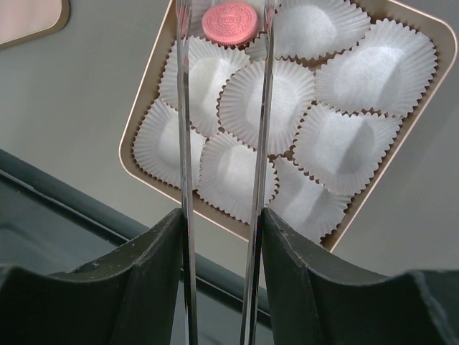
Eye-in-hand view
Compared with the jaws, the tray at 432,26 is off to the right.
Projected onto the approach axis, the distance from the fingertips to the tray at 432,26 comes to 9.6 cm.
